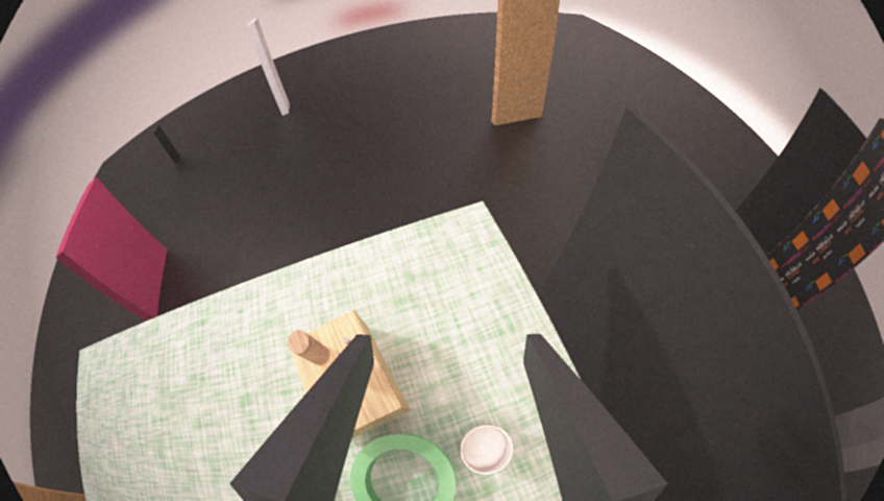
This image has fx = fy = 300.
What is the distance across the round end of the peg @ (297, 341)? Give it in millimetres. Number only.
22
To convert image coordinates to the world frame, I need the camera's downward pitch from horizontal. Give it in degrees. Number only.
58
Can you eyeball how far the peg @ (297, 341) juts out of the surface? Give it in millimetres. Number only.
51
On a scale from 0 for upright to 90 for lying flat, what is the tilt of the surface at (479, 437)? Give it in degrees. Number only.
90
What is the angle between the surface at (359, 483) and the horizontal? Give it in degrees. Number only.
1
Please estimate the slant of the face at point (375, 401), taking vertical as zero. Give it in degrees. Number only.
90
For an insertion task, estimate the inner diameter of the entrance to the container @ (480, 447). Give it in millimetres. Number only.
48
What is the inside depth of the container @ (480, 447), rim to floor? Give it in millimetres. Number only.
26
